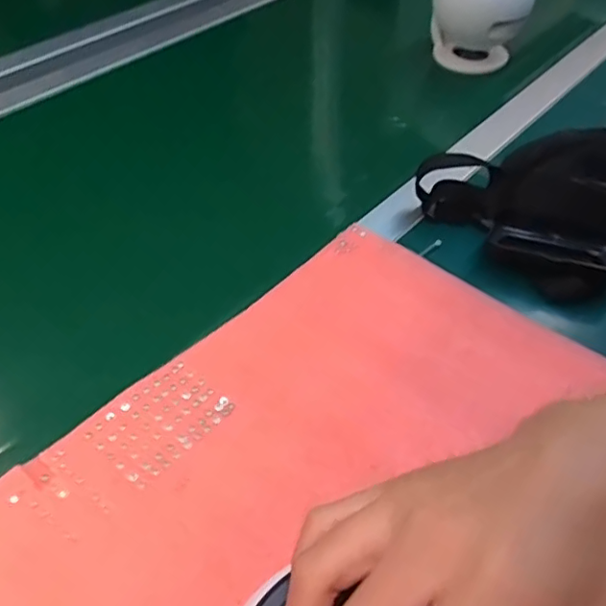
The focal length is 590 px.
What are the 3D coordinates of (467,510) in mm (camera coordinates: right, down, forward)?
(49, 62, 175)

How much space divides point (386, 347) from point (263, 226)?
89.8 cm

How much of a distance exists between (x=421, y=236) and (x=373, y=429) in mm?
216

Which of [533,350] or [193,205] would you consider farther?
[193,205]

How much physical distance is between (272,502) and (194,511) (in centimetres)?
4.5

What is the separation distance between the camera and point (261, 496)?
34.2 cm

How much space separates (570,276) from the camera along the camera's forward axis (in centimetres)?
45.6

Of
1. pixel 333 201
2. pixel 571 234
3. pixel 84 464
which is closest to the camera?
pixel 84 464

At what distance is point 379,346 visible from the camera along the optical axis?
1.391ft

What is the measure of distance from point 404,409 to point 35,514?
231 millimetres

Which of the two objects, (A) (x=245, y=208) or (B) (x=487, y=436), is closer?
(B) (x=487, y=436)

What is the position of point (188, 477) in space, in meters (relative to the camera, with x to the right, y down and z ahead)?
(-0.068, 0.105, 0.355)

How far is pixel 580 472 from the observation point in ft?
0.592

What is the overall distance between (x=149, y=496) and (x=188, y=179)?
3.260ft

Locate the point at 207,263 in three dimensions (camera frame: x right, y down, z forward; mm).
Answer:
(-220, -92, 1367)

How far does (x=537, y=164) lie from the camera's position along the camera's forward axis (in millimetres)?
487

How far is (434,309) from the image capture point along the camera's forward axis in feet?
1.442

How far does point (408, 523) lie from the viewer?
6.95 inches

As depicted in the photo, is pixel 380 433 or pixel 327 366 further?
pixel 327 366

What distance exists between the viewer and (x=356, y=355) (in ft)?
1.372

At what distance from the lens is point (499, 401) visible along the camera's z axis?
0.391m

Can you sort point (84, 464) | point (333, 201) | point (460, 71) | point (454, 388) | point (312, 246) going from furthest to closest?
point (312, 246)
point (333, 201)
point (460, 71)
point (454, 388)
point (84, 464)

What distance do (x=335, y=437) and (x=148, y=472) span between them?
4.59 inches
